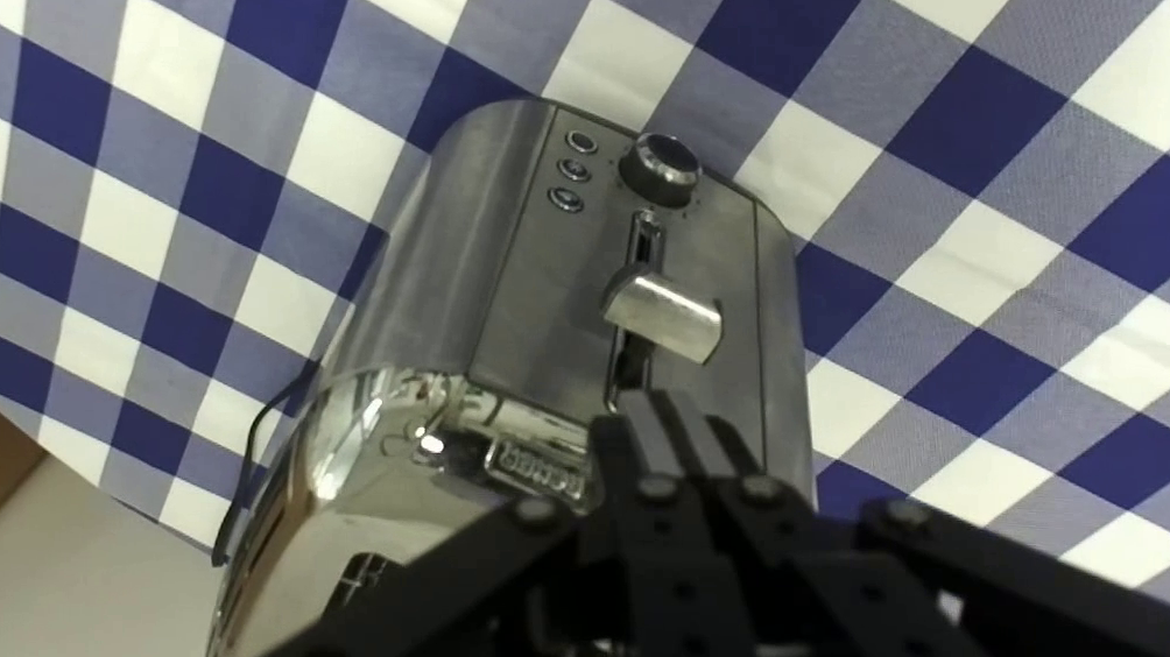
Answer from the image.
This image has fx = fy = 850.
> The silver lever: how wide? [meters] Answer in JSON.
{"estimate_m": 0.016}
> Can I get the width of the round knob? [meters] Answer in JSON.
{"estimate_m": 0.026}
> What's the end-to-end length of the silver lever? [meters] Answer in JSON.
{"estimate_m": 0.030}
